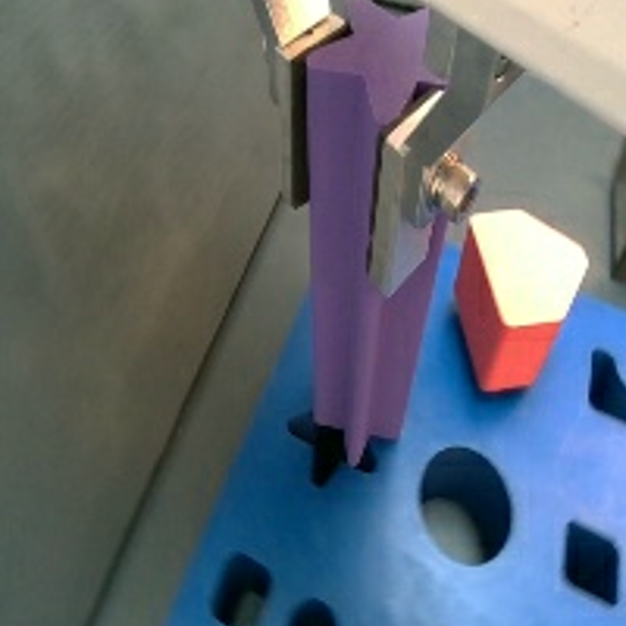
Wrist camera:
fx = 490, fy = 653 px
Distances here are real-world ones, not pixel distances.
The distance separating the spot at x=496, y=298 and the spot at x=283, y=277 is roughly 0.173m.
The estimated depth of the spot at x=424, y=345 from the camera is 0.266m.
Of the spot at x=245, y=317 and the spot at x=446, y=336, the one with the larger depth is the spot at x=245, y=317.
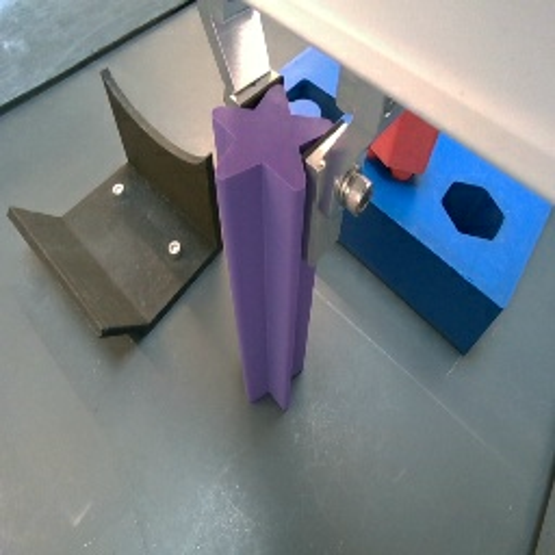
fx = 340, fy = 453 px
The distance separating the spot at x=478, y=246 and the spot at x=100, y=272 is roughly 0.271m.
The estimated depth of the spot at x=282, y=430 from the camera is 0.220m.
Of the spot at x=478, y=246 and the spot at x=549, y=274, the one with the larger depth is the spot at x=549, y=274.
